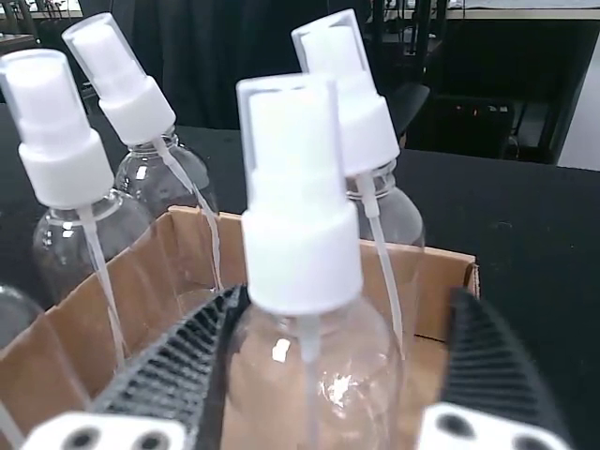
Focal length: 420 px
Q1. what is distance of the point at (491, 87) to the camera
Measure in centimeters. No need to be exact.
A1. About 140 centimeters.

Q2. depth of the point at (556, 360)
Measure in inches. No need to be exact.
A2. About 7 inches.

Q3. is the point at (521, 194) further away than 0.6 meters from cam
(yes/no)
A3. No.

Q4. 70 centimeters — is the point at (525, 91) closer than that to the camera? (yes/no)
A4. No.

